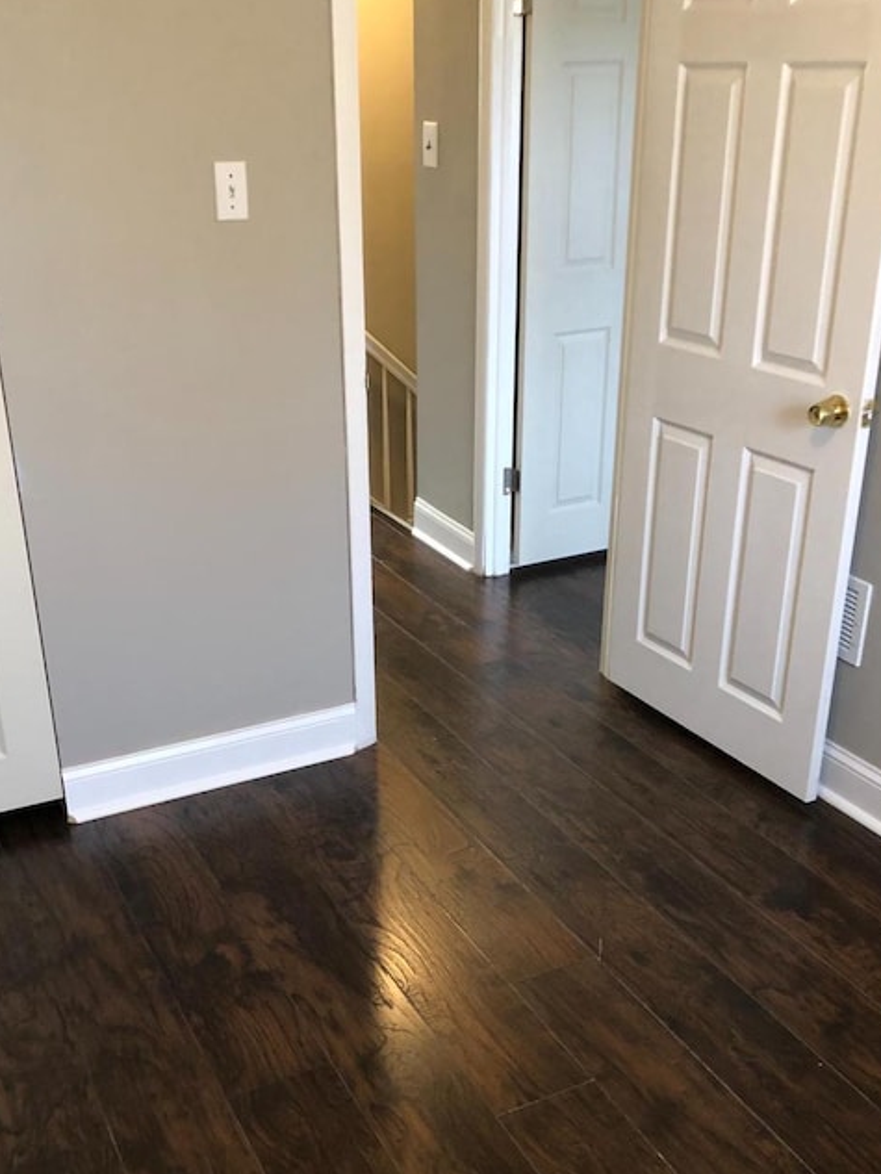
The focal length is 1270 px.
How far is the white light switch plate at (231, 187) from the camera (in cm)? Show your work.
Edge pixels: (229, 160), (233, 222)
Physical size ≈ 12.1 cm
Size in pixels = sqrt((233 - 229)^2 + (222 - 160)^2) = 62 px
Depth = focal length * physical size / size in pixels = 1270 * 12.1 / 62 = 247.9 cm
